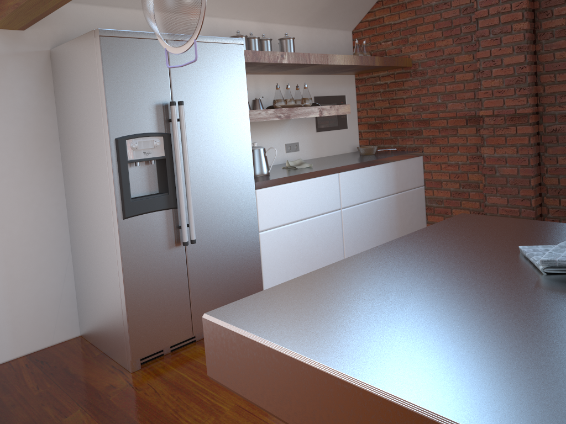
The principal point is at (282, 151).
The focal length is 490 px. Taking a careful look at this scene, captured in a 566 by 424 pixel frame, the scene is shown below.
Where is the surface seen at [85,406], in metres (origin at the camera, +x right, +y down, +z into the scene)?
(-0.91, 1.18, 2.26)

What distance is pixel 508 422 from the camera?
1.80 feet

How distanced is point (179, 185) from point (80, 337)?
1252 mm

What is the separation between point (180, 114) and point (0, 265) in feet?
4.39

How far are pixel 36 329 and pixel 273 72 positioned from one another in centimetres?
242

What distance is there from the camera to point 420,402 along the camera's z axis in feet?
1.96

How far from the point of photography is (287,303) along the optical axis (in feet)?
3.10

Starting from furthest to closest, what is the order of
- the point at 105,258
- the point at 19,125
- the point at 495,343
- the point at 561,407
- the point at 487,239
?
1. the point at 19,125
2. the point at 105,258
3. the point at 487,239
4. the point at 495,343
5. the point at 561,407

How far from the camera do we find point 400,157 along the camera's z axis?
4173mm

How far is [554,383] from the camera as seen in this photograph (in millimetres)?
616

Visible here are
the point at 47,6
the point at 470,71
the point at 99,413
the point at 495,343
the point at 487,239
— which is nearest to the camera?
the point at 495,343

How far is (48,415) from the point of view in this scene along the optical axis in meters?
2.20

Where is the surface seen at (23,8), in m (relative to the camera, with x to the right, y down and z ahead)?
(-1.24, -0.68, 2.33)

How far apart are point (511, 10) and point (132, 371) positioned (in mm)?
3481

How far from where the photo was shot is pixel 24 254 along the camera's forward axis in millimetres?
2824

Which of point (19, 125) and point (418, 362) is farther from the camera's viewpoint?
point (19, 125)

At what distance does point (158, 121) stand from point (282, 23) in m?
1.97

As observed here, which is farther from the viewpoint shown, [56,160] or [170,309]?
[56,160]

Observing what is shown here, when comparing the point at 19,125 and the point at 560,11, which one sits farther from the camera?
the point at 560,11

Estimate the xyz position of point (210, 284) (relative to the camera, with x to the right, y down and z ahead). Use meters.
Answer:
(-0.42, 0.78, 2.84)

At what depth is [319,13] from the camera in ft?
14.2

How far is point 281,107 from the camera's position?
364 centimetres

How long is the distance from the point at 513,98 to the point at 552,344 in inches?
131
